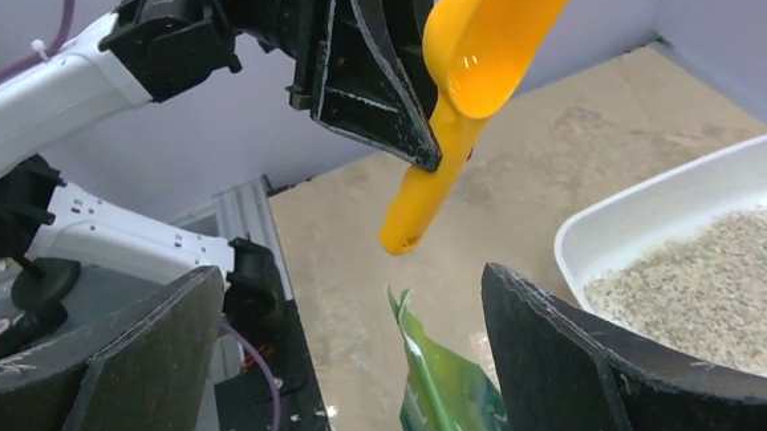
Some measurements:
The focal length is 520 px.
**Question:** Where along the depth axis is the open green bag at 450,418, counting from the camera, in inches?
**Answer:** That's 11.1 inches.

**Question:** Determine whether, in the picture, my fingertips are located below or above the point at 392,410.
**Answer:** In the picture, the fingertips are above the point at 392,410.

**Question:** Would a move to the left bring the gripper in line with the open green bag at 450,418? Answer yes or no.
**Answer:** No.

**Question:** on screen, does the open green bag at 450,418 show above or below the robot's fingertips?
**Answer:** The open green bag at 450,418 appears below the robot's fingertips in the camera image.

